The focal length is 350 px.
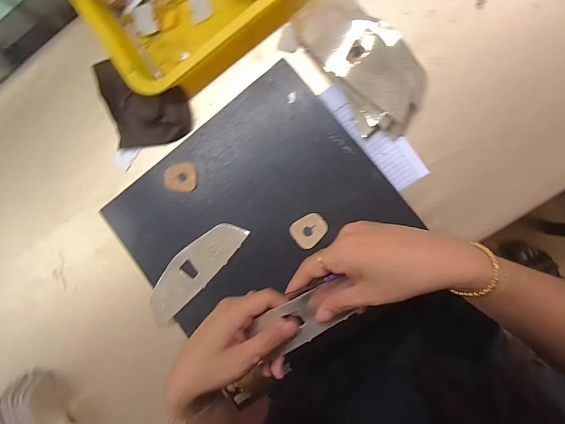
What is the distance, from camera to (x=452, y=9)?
1.316 feet

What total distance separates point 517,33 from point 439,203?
0.20 m

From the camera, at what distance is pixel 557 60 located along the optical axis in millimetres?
386

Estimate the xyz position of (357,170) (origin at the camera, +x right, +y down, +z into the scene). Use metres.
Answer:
(0.086, -0.048, 0.403)

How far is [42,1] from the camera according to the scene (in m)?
0.47

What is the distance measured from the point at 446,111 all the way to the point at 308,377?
1.142 feet

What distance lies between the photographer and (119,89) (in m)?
0.45

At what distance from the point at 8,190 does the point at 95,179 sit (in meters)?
0.19

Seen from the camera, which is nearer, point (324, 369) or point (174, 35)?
point (324, 369)

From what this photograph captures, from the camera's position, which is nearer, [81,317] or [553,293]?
[553,293]

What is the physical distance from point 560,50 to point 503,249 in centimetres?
77.1

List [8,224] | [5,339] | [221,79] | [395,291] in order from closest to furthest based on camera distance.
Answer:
[395,291] → [221,79] → [5,339] → [8,224]

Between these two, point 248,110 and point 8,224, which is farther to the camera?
point 8,224

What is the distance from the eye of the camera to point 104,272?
18.61 inches

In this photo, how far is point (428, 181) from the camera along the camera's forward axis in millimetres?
413

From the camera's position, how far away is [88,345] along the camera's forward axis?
0.49 metres

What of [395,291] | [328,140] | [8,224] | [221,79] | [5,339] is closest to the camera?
[395,291]

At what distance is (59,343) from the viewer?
1.605ft

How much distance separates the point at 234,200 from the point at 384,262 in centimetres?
20.9

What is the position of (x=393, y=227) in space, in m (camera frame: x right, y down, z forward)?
(0.087, 0.012, 0.276)

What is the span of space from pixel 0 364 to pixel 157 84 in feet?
1.48

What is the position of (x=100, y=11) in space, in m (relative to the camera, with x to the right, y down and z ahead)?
(-0.225, -0.247, 0.433)

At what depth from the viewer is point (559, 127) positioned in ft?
1.26
